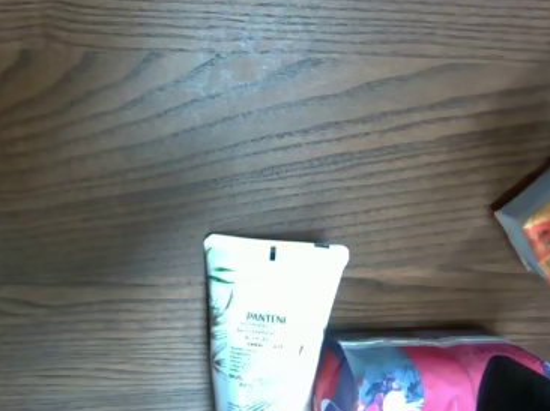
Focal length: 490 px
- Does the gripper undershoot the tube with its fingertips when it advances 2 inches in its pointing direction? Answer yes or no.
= yes
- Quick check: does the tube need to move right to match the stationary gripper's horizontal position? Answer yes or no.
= no
